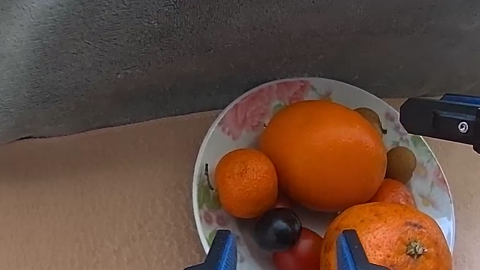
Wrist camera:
[request] Wedging a spacer between the rough tangerine at x=392, y=254 and the dark grape at x=277, y=227, should it be placed just left or right of the dark grape at x=277, y=227 in the image?
[reply] right
[request] I want a half-size crop that includes the rough tangerine at x=392, y=254. Which half do I discard, right or left?
[reply] left
